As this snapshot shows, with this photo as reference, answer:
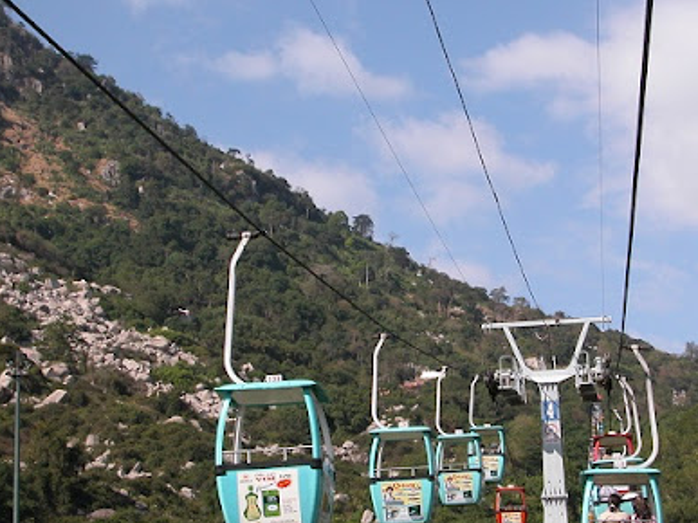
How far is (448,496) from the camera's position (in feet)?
115

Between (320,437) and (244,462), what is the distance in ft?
4.05

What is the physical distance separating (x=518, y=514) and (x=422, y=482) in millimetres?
8581

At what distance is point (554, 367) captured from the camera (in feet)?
99.8

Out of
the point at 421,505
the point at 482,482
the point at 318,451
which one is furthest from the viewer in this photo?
the point at 482,482

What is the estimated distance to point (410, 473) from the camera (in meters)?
28.7

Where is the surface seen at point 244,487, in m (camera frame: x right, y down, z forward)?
(-1.23, 2.66, 18.25)

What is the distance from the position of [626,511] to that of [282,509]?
39.3ft

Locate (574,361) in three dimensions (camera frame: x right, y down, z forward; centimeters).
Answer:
(415, 184, 2855)

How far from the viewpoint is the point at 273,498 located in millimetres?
18184

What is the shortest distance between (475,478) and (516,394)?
615 cm

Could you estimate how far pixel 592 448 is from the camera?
49633 millimetres

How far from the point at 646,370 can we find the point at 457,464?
7.51 m

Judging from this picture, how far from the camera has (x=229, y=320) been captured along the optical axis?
1902 centimetres

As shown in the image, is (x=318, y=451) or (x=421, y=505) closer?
(x=318, y=451)

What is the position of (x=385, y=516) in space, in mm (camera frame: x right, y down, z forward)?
(662, 4682, 28433)

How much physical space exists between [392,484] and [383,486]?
0.58ft

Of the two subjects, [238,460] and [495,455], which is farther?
[495,455]

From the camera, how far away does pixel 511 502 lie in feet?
132

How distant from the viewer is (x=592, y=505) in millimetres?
28130

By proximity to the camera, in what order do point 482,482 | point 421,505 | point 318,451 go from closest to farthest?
point 318,451 → point 421,505 → point 482,482

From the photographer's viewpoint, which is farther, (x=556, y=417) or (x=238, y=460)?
(x=556, y=417)

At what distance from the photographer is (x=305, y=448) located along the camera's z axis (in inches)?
716
